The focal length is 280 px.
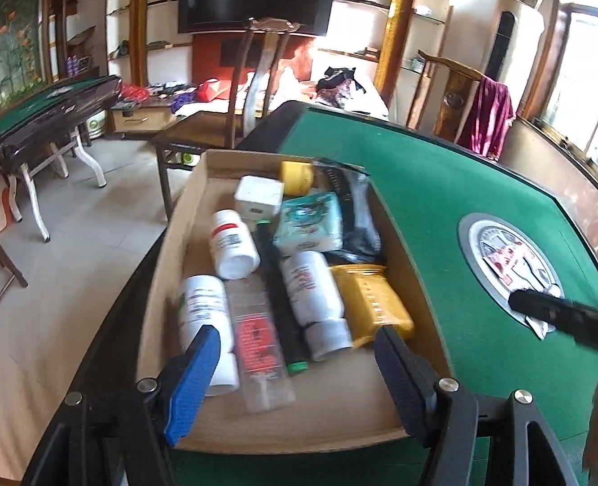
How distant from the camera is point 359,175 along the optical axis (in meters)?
0.293

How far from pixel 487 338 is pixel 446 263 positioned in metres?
0.103

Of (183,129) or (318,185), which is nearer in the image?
(318,185)

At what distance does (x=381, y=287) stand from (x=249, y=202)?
14.8cm

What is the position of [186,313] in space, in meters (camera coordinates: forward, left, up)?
(0.162, 0.072, -0.045)

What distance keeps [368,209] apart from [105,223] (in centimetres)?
154.0

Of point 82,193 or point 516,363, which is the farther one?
point 82,193

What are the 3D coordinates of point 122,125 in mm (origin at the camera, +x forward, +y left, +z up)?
(1934, 1562, 1064)

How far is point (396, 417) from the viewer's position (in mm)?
161

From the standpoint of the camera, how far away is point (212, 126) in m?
1.114

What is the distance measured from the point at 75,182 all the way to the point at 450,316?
2304 mm

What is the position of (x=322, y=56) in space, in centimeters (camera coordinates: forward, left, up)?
(179.9, -18.0, 146.0)

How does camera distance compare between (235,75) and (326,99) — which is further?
(326,99)

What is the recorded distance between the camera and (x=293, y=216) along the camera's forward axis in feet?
0.856

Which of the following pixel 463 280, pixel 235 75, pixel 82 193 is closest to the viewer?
pixel 463 280

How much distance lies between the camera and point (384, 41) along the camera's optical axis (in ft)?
5.162

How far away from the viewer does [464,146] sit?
110.1 centimetres

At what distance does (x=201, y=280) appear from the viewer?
0.590 ft

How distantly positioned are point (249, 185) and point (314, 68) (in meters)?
2.049

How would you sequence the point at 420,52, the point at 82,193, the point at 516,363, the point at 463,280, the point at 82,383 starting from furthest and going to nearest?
1. the point at 82,193
2. the point at 420,52
3. the point at 463,280
4. the point at 516,363
5. the point at 82,383

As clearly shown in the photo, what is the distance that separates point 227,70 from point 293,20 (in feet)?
2.356

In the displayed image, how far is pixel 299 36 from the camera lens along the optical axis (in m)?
1.677

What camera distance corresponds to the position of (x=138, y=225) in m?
1.302
